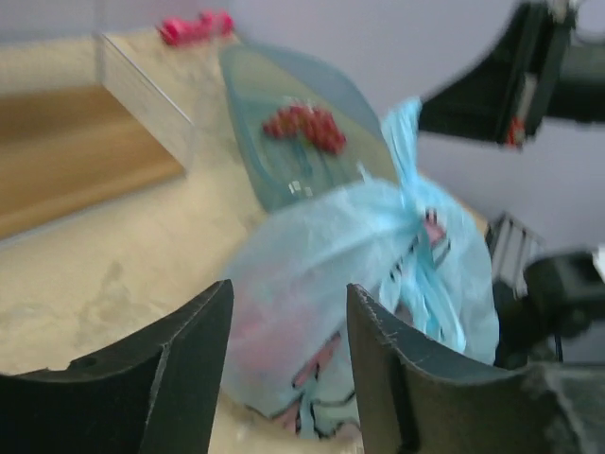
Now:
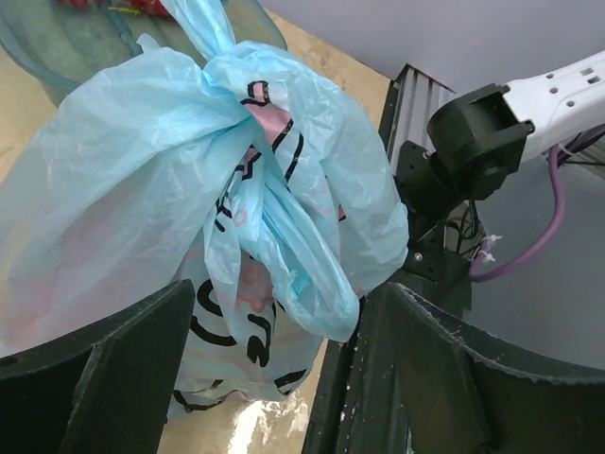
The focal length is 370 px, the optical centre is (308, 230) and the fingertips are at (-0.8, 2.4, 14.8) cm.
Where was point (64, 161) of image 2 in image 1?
[321, 232]
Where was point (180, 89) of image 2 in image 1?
[388, 205]
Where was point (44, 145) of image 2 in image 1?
[307, 222]
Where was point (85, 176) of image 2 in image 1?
[332, 241]
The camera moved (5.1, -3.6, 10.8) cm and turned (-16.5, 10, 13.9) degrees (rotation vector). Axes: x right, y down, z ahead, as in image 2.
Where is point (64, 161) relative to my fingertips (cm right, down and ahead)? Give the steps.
In image 1: (321, 232)
Lens distortion: small
With the camera's turn undone = (321, 232) rotated by (16.5, -10, -13.9) degrees = (242, 128)
Shift in x = 242 - 64 = 178 px
Pixels from centre = 242 - 308 = -66 px
Depth = (focal length * move right - pixels from centre * move ahead) / shift = (370 * 5.1 - (-66) * 10.8) / 178 = (1887 - (-712.8)) / 178 = 2599.8 / 178 = 14.6 cm
Right of the camera: about -9.8 cm
Down from the camera: about -2.8 cm
From the fingertips = (right, down, depth) - fingertips = (-9.8, -2.8, 14.6) - (-0.8, 2.4, 14.8) = (-9.0, -5.2, -0.2) cm
Between the fingers? no
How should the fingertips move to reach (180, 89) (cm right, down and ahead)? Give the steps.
In image 1: (388, 205)
Lens distortion: small
With the camera's turn undone = (388, 205) rotated by (16.5, -10, -13.9) degrees = (304, 83)
Shift in x = 304 - 180 = 124 px
Pixels from centre = 304 - 308 = -4 px
Depth = (focal length * move right - pixels from centre * move ahead) / shift = (370 * 5.1 - (-4) * 10.8) / 124 = (1887 - (-43.2)) / 124 = 1930.2 / 124 = 15.6 cm
Right of the camera = (x - centre x) * depth / focal length = (180 - 308) * 15.6 / 370 = -5.4 cm
Down from the camera = (y - centre y) * depth / focal length = (89 - 230) * 15.6 / 370 = -5.9 cm
From the fingertips = (right, down, depth) - fingertips = (-5.4, -5.9, 15.6) - (-0.8, 2.4, 14.8) = (-4.6, -8.3, 0.8) cm
Between the fingers? no
